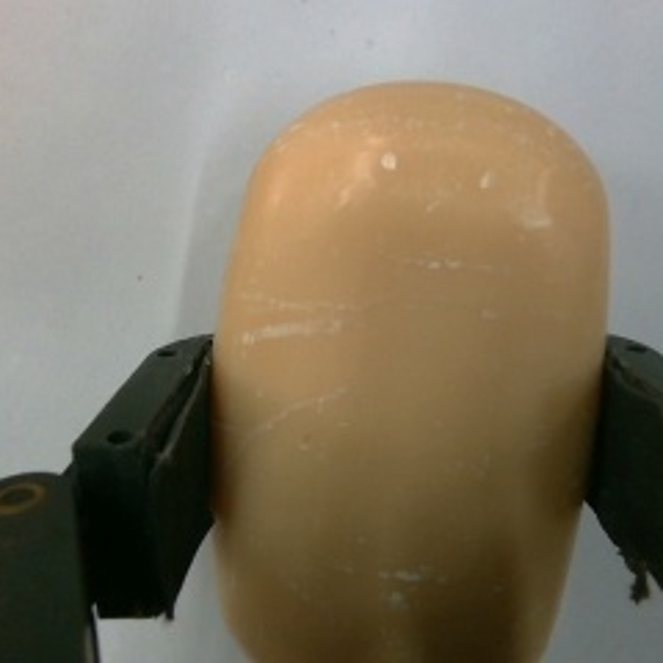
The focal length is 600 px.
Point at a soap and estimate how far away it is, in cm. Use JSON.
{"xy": [412, 324], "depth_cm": 7.6}
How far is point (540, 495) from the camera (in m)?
0.082
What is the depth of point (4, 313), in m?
0.111
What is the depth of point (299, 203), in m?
0.078
